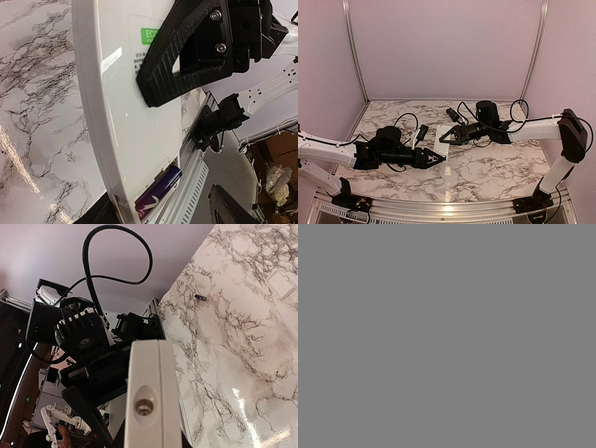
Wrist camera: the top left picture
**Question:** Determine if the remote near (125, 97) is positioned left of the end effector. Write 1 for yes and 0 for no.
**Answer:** 1

